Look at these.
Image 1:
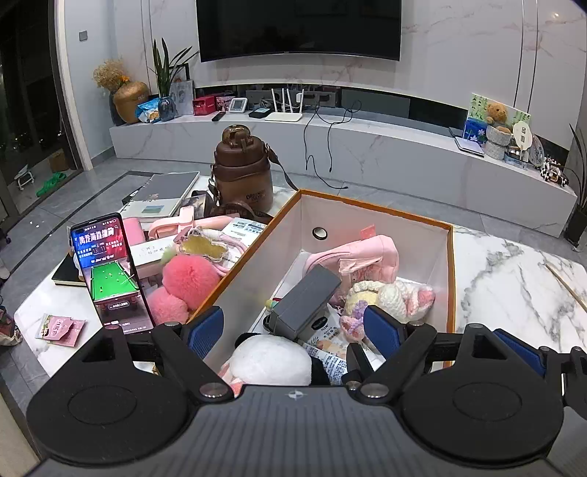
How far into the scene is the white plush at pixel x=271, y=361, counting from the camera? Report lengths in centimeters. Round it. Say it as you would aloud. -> Twenty-three centimetres.
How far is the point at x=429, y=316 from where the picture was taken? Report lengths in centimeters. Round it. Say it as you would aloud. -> Twenty-nine centimetres.
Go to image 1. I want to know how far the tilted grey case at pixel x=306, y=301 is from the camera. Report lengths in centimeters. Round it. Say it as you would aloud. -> Twenty-six centimetres.
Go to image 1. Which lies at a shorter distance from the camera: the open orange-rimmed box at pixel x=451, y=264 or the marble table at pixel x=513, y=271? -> The open orange-rimmed box.
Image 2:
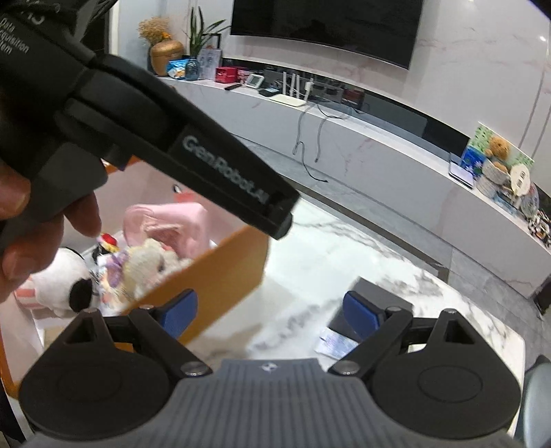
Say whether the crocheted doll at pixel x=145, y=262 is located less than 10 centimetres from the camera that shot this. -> Nope.
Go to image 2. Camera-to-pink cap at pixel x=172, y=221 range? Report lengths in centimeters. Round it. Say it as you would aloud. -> Twenty-eight centimetres.
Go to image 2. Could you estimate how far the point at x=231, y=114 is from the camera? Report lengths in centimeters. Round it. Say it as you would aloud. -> One hundred fifty-five centimetres.
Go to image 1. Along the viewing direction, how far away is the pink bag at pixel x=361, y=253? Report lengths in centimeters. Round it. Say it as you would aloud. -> Thirty-two centimetres.
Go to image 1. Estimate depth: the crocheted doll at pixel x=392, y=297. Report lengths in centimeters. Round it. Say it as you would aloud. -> Twenty-six centimetres.
